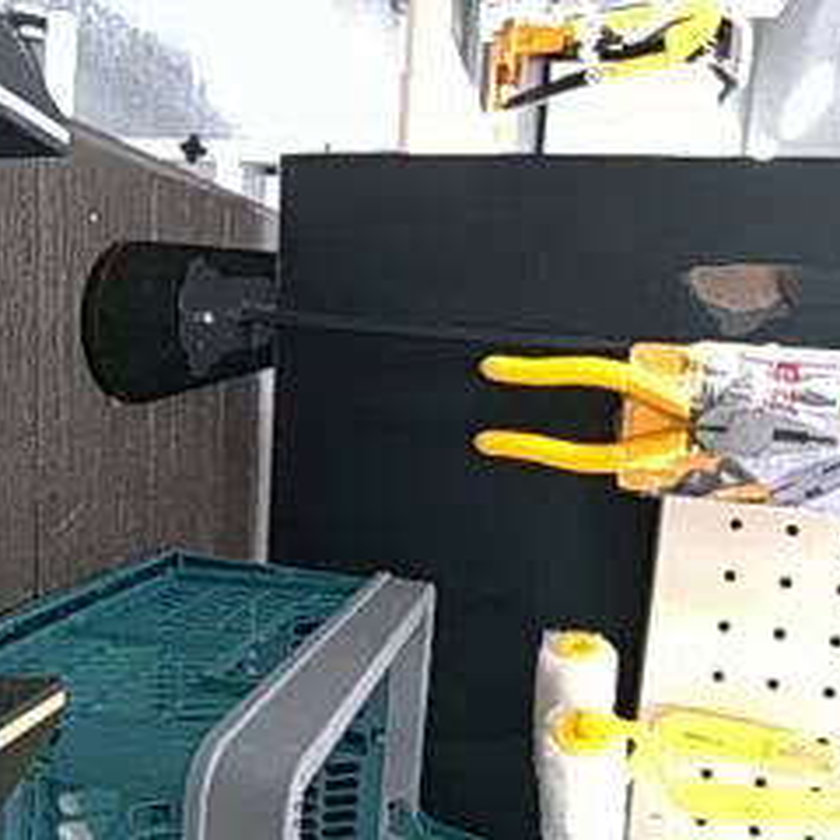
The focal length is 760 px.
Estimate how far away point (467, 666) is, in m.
0.518
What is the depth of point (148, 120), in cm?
131.6
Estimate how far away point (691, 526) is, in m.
0.421
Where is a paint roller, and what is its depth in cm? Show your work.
Position in the image: (582, 771)
Opposite edges: (533, 735), (628, 735)
Size in pixels = 628 - 533 = 95 px
Real size ≈ 4.5 cm
Depth = focal length × real size / size in pixels = 760 × 4.5 / 95 = 36.0 cm
